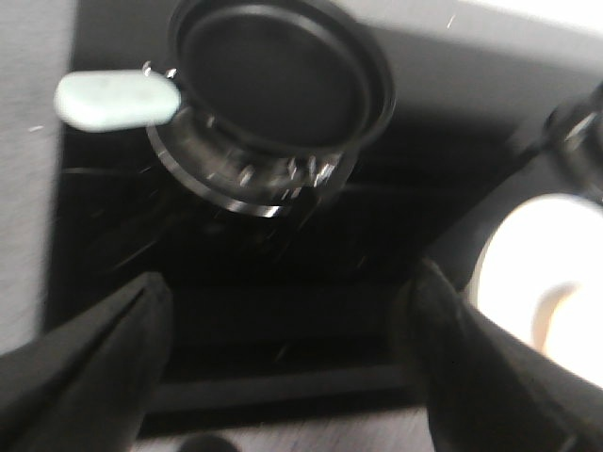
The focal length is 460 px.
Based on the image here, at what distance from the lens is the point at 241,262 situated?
331 millimetres

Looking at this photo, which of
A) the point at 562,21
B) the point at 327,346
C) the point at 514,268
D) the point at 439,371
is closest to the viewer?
the point at 439,371

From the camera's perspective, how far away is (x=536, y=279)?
0.361 metres

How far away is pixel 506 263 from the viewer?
34.1cm

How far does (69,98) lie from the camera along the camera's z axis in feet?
0.722

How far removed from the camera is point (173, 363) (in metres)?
0.286

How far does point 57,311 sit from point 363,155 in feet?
0.879

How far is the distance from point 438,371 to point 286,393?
22.1 cm

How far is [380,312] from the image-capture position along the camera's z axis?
347 mm

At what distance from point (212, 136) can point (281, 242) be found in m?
0.095

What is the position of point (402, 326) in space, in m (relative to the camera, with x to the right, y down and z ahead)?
(0.026, 0.031, 0.120)

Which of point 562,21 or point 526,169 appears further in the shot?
point 562,21

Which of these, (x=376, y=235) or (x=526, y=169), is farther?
(x=526, y=169)

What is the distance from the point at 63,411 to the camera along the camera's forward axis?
2.74 inches

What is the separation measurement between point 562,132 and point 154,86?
1.495 ft

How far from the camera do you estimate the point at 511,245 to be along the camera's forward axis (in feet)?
1.130

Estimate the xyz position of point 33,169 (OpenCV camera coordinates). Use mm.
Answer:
(-184, -24, 318)

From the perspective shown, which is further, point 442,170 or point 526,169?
point 526,169

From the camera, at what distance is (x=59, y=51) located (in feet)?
1.218

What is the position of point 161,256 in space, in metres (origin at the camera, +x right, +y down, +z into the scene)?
(-0.096, 0.035, 0.315)

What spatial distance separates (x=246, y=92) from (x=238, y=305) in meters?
0.147

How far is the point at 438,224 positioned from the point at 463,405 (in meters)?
0.330

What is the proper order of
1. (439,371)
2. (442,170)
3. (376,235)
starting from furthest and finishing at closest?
(442,170), (376,235), (439,371)
